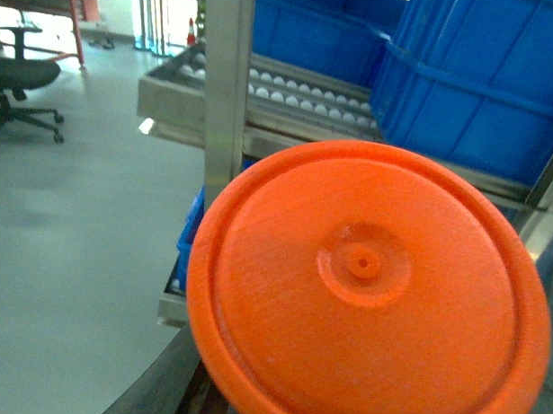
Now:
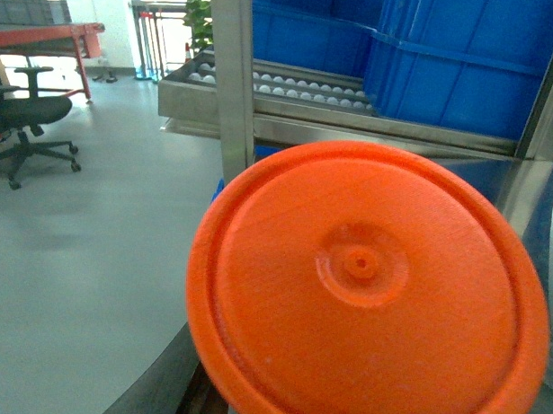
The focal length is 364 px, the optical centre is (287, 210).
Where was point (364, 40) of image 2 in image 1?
[377, 48]
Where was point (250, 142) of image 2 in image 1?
[238, 156]
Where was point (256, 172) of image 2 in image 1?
moved
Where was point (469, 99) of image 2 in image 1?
[485, 135]
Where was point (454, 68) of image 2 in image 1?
[474, 101]
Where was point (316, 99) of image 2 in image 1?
[318, 110]
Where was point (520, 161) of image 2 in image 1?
[529, 210]
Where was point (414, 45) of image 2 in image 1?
[433, 70]
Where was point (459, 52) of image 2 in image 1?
[481, 84]
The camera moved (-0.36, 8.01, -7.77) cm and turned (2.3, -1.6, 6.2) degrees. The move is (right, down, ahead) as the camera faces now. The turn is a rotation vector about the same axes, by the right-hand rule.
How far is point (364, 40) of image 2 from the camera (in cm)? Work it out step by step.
Match in image 1: (377, 48)
Lens distortion: small
With the camera's turn undone = (377, 48) rotated by (-2.3, 1.6, -6.2) degrees = (369, 55)
Disparity in y = 55 − 40 = 15 px
Pixels from centre = 55 − 210 = -155 px
Depth = (focal length × move down − pixels from centre × move ahead) ÷ disparity = (364 × 8.01 − (-155) × (-7.77)) ÷ 15 = (2915.64 − 1204.35) ÷ 15 = 1711.29 ÷ 15 = 114.1 cm
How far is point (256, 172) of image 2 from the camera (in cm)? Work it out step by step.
Match in image 1: it moved, so can't triangulate
Depth by eye ≈ 6.9 cm
